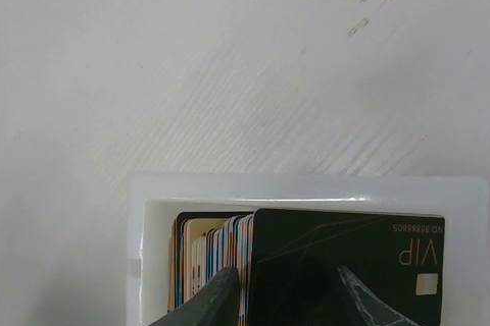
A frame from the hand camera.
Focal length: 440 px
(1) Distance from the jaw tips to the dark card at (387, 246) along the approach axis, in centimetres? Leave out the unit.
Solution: 1.0
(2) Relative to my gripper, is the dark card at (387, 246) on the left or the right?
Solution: right
